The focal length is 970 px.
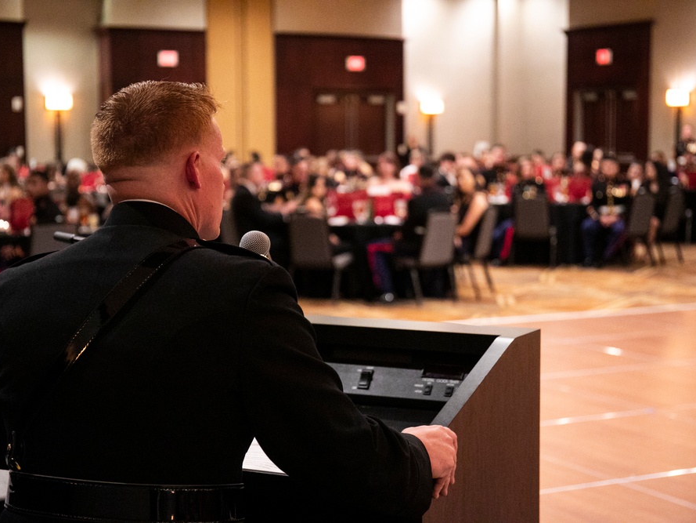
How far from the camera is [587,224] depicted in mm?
11775

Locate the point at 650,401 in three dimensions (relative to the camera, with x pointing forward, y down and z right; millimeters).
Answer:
(5125, 737, 1603)

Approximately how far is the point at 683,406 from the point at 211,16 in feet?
43.8

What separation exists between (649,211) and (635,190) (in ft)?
3.21

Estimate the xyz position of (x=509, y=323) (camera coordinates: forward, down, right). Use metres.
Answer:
(7.69, 0.49, 1.28)

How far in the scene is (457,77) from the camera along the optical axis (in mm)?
18781

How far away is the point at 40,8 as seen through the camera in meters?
16.5

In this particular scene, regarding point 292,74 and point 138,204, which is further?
point 292,74

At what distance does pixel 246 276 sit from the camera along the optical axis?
1225mm

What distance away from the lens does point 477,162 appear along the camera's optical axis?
15.8 m

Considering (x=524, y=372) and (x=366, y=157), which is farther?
(x=366, y=157)

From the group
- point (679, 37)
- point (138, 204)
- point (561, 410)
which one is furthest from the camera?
point (679, 37)

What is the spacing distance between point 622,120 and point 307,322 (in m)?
17.1

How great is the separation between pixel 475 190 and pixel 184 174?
9317mm

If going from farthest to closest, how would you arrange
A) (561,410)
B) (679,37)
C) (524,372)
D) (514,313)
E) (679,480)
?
(679,37) → (514,313) → (561,410) → (679,480) → (524,372)

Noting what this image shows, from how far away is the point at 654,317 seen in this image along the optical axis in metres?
7.81

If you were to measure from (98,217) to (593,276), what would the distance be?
544 centimetres

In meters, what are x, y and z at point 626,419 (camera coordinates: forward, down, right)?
(4.75, 0.78, 1.37)

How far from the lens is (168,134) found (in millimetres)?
1302

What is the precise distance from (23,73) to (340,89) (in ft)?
18.1

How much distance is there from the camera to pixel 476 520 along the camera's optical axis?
1.67 metres

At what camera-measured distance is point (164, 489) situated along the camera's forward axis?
47.9 inches
